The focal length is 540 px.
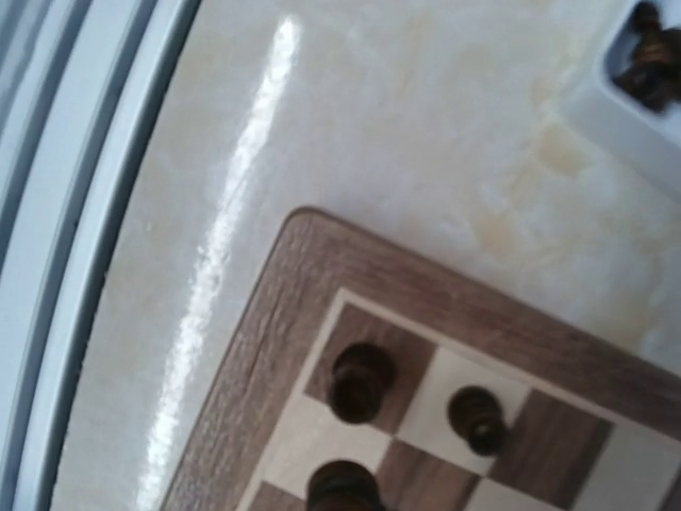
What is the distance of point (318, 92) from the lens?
18.7 centimetres

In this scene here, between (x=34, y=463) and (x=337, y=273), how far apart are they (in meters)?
0.149

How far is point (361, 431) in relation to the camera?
15.7 cm

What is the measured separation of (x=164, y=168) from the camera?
0.191 metres

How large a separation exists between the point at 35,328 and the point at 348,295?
12.6cm

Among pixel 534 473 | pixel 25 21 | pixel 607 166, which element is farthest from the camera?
pixel 25 21

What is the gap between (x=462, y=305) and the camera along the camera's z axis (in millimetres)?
155

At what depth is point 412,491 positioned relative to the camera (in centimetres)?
15.5

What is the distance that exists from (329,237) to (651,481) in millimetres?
126

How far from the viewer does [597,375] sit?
0.150 m

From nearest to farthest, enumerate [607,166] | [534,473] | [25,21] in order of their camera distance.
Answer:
[534,473], [607,166], [25,21]

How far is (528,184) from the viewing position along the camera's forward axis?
17.9cm

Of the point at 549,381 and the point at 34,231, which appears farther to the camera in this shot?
the point at 34,231

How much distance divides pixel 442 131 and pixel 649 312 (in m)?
0.096

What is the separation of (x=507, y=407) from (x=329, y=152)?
10.1 centimetres

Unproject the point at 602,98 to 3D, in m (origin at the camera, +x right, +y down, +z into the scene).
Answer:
(0.079, -0.046, 0.147)

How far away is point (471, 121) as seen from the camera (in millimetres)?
181

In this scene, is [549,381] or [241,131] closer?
[549,381]

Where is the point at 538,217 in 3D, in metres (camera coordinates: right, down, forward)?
(0.069, -0.013, 0.178)

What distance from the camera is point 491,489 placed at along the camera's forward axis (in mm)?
152

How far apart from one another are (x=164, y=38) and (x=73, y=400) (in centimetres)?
14.3

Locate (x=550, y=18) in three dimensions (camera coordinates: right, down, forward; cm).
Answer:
(7.8, -8.6, 17.9)

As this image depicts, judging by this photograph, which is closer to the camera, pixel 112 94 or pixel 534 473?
pixel 534 473
